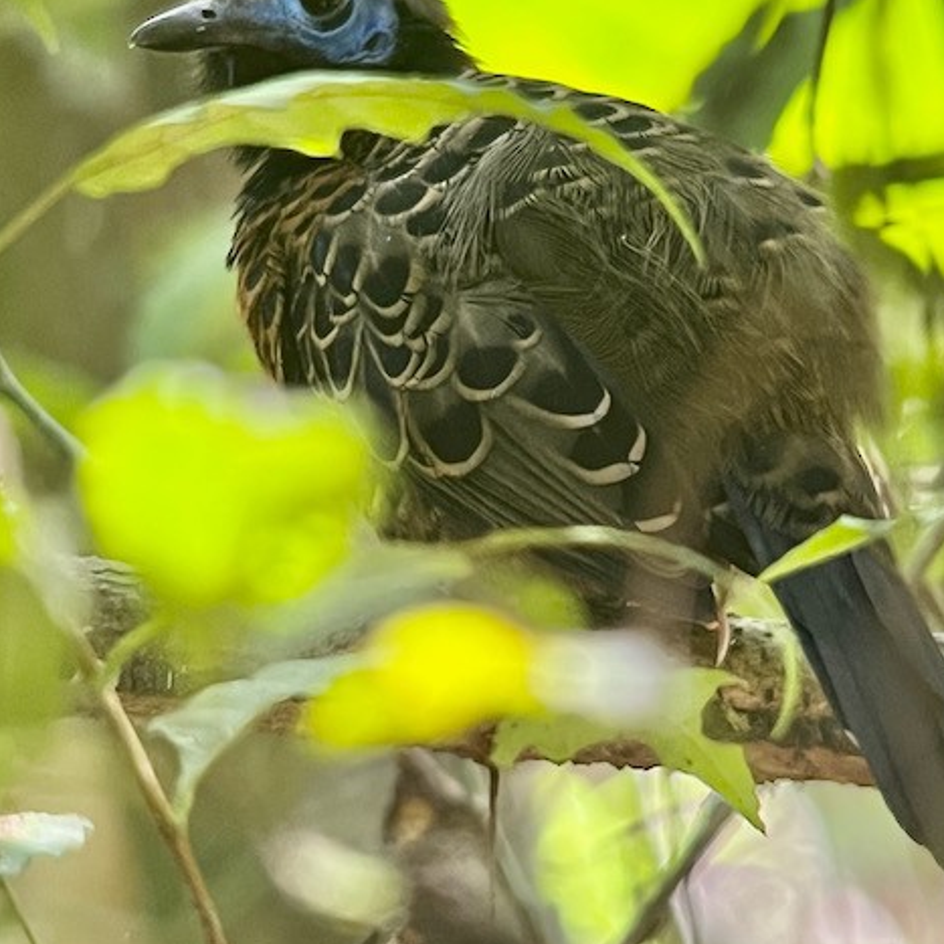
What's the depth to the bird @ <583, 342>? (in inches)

16.5in

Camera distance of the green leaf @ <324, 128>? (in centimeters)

35.2cm

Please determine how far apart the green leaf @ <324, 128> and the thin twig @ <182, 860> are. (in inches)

4.1in

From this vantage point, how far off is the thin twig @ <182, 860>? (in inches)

14.5in

